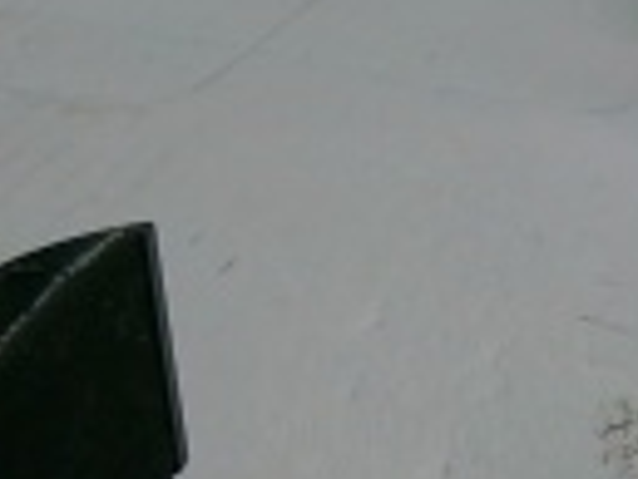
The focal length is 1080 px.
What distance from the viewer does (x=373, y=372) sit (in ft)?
0.715

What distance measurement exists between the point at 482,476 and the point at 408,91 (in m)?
0.129

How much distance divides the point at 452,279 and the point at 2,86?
0.171 metres

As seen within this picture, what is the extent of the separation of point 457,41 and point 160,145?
85mm

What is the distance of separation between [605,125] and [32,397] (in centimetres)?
20.3

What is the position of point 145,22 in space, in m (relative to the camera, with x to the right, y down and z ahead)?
(-0.051, -0.068, 0.354)

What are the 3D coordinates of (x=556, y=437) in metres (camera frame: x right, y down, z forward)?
(0.043, 0.036, 0.193)

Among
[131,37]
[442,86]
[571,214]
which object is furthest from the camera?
[131,37]

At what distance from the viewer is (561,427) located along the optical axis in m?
0.194

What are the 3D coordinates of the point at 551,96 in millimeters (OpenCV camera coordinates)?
(60, -37, 272)

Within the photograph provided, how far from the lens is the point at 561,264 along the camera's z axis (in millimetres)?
226

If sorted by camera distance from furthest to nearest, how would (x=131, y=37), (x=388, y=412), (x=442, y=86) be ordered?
(x=131, y=37) > (x=442, y=86) > (x=388, y=412)

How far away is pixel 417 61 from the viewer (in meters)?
0.301

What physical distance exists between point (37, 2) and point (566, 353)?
0.807 ft

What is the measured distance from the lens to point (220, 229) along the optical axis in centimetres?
26.5

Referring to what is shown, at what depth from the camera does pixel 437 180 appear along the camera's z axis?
0.258 m

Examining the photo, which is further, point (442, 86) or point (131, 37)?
point (131, 37)

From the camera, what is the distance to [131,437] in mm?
92

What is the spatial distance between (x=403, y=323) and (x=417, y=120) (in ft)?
0.237

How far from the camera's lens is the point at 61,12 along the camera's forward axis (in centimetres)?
37.3

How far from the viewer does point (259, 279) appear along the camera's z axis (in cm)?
24.8

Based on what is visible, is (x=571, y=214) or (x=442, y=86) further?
(x=442, y=86)
